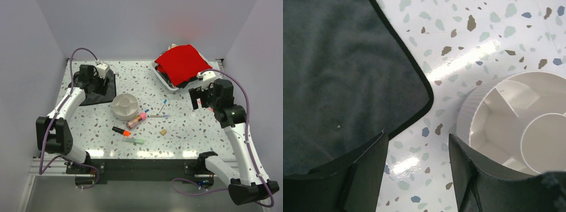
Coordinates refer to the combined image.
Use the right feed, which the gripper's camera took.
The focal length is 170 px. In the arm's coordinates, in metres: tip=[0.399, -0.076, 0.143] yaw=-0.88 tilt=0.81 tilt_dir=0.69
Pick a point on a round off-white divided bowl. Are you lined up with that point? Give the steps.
Round off-white divided bowl: pixel (504, 119)
Where the gripper would land if lowered vertically: (421, 119)
Offset right in the image ≈ 0.102 m
Offset up in the image ≈ 0.008 m
Image right, in the arm's axes = (cos(yaw), sin(yaw)) = (cos(-0.88), sin(-0.88)) = (0.637, -0.771)
Image up, in the arm's axes = (-sin(yaw), cos(yaw)) = (0.771, 0.637)
Move = offset right × image right + offset up × image up = 0.102 × (0.637, -0.771) + 0.008 × (0.771, 0.637) = (0.071, -0.074) m
Target = tip + move = (0.399, -0.076) + (0.071, -0.074) = (0.470, -0.150) m
Length of the move = √(0.071² + (-0.074)²) = 0.103 m
Lined up (within 0.02 m)? 0.103 ≥ 0.02, so no
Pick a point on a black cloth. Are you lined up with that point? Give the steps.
Black cloth: pixel (341, 75)
Where the gripper would land if lowered vertically: (421, 119)
Offset right in the image ≈ -0.124 m
Offset up in the image ≈ 0.070 m
Image right, in the arm's axes = (cos(yaw), sin(yaw)) = (cos(-0.88), sin(-0.88)) = (0.637, -0.771)
Image up, in the arm's axes = (-sin(yaw), cos(yaw)) = (0.771, 0.637)
Move = offset right × image right + offset up × image up = -0.124 × (0.637, -0.771) + 0.070 × (0.771, 0.637) = (-0.025, 0.140) m
Target = tip + move = (0.399, -0.076) + (-0.025, 0.140) = (0.374, 0.064) m
Length of the move = √((-0.025)² + 0.140²) = 0.142 m
Lined up (within 0.02 m)? 0.142 ≥ 0.02, so no
